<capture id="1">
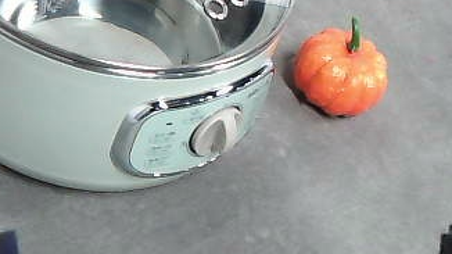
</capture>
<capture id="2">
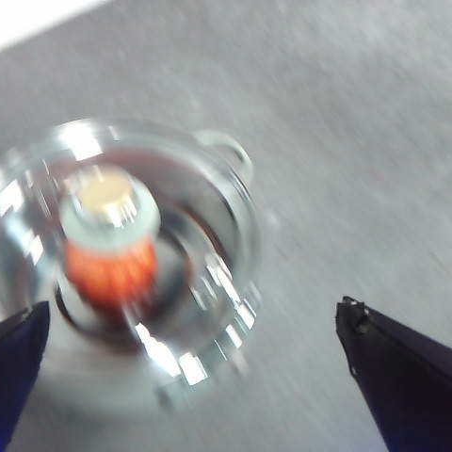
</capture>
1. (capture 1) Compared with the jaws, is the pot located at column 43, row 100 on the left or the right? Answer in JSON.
{"result": "left"}
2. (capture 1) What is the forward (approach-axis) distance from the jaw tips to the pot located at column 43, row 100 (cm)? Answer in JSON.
{"result_cm": 22.5}
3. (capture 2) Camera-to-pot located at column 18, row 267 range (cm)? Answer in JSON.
{"result_cm": 38.1}
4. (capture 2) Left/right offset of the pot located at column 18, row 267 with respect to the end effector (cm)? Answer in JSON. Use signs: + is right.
{"right_cm": -15.7}
